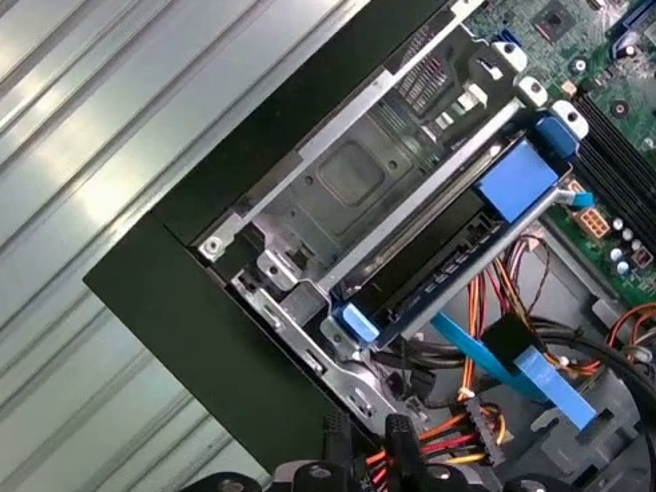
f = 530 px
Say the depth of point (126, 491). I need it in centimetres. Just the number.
37.3
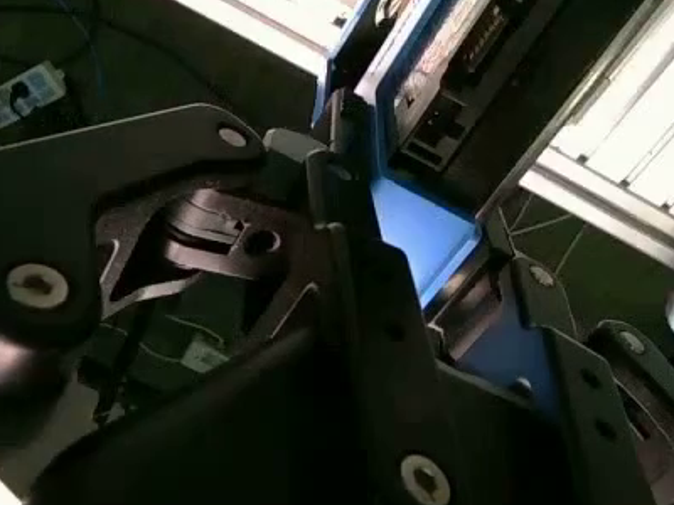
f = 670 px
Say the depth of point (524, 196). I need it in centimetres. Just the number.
145.7
